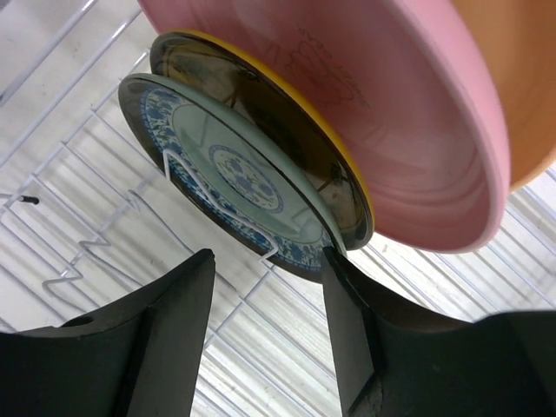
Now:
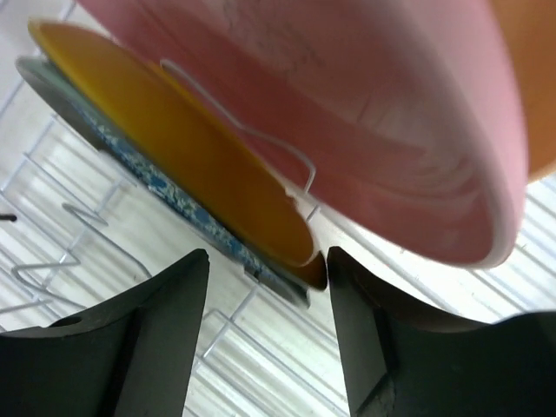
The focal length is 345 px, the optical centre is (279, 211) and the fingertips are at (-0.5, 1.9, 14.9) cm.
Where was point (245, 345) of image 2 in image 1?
[250, 326]
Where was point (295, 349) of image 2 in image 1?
[292, 329]
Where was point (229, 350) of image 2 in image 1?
[235, 330]
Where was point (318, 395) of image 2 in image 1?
[309, 370]
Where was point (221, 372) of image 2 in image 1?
[228, 349]
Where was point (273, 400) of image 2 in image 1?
[270, 373]
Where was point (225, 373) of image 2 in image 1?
[230, 349]
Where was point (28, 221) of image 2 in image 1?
[50, 203]
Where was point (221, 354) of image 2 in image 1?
[229, 333]
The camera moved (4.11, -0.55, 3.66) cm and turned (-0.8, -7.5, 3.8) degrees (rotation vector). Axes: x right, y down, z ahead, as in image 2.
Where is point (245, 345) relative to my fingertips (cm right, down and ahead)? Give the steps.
Match in image 1: (250, 326)
Lens distortion: small
Corrected for the turn = (250, 326) rotated by (0.8, 7.5, -3.8) degrees = (303, 321)
Shift in x = 303 - 245 = 58 px
Pixels from centre = 303 - 279 = 24 px
Depth = (focal length × move right - pixels from centre × move ahead) / shift = (345 × 4.11 - 24 × 3.66) / 58 = (1417.95 - 87.84) / 58 = 1330.11 / 58 = 22.9 cm
Right of the camera = (x - centre x) × depth / focal length = (245 - 279) × 22.9 / 345 = -2.3 cm
Down from the camera = (y - centre y) × depth / focal length = (345 - 211) × 22.9 / 345 = 8.9 cm
From the fingertips = (right, down, depth) - fingertips = (-2.3, 8.9, 22.9) - (-0.5, 1.9, 14.9) = (-1.8, 7.0, 8.0) cm
Between the fingers? no
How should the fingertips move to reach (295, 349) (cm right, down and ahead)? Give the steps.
Match in image 1: (292, 329)
Lens distortion: small
Corrected for the turn = (292, 329) rotated by (0.8, 7.5, -3.8) degrees = (345, 323)
Shift in x = 345 - 295 = 50 px
Pixels from centre = 345 - 279 = 66 px
Depth = (focal length × move right - pixels from centre × move ahead) / shift = (345 × 4.11 - 66 × 3.66) / 50 = (1417.95 - 241.56) / 50 = 1176.39 / 50 = 23.5 cm
Right of the camera ≈ 1.1 cm
Down from the camera ≈ 9.6 cm
From the fingertips = (right, down, depth) - fingertips = (1.1, 9.6, 23.5) - (-0.5, 1.9, 14.9) = (1.6, 7.7, 8.6) cm
Between the fingers? no
